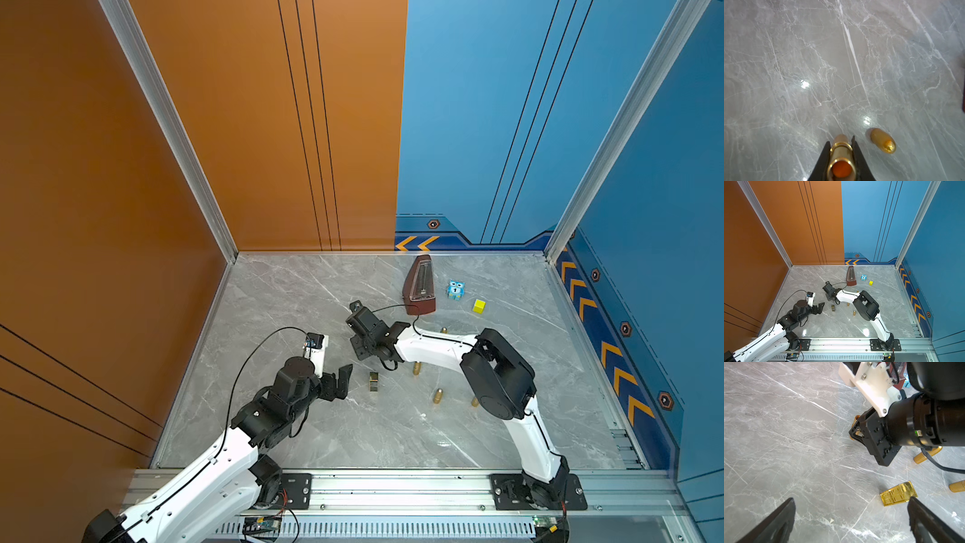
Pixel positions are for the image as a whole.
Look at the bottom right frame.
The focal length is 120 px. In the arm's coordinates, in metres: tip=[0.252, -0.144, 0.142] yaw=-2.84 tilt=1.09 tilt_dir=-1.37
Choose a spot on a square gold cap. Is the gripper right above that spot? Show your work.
Square gold cap: pixel (898, 494)
Going straight down, the gripper lands at: (837, 513)
Gap right in the picture ≈ 0.084 m
Gap up in the picture ≈ 0.021 m
Picture right, in the arm's axes = (cos(yaw), sin(yaw)) = (cos(-2.84), sin(-2.84)) = (-0.955, -0.297)
Picture up, in the arm's axes = (-sin(yaw), cos(yaw)) = (0.297, -0.955)
Move = gap right × picture right + gap up × picture up = 0.084 × (-0.955, -0.297) + 0.021 × (0.297, -0.955) = (-0.074, -0.045) m
New position = tip + move = (0.252, -0.144) + (-0.074, -0.045) = (0.178, -0.189) m
Distance to move = √((-0.074)² + (-0.045)²) = 0.087 m
Lined up (within 0.02 m)? 0.087 ≥ 0.02, so no
